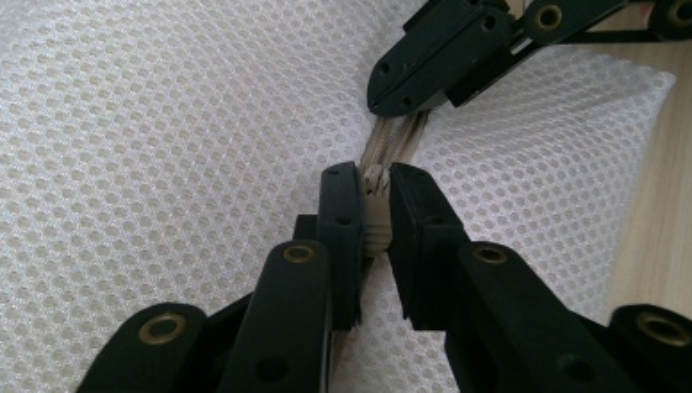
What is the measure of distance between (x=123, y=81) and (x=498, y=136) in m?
0.115

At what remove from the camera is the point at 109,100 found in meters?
0.110

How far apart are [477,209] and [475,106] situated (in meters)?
0.037

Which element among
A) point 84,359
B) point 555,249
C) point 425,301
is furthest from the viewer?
point 555,249

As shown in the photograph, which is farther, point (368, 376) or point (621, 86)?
point (621, 86)

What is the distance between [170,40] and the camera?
0.117 meters

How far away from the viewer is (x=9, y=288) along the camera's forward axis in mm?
94

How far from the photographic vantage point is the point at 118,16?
0.116 metres

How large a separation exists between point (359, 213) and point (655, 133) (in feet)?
0.444

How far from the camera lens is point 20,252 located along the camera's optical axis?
9.7 cm

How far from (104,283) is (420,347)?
0.281 feet

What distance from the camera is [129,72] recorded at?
11.2cm

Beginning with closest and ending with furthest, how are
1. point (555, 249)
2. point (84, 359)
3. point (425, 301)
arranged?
point (425, 301) → point (84, 359) → point (555, 249)

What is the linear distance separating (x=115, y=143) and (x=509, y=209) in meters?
0.116

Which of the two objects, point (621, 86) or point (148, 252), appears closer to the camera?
point (148, 252)

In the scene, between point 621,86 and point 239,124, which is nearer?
point 239,124

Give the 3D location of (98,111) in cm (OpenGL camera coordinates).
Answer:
(-7.0, 2.4, -10.8)

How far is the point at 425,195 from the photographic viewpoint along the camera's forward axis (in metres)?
0.081

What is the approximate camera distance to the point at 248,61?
120 millimetres

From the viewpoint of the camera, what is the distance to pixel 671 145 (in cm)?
14.4

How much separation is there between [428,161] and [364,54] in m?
0.042

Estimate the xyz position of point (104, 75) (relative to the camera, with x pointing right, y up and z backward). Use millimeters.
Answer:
(-70, 35, -111)

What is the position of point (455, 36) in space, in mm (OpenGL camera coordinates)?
(26, 38, -92)
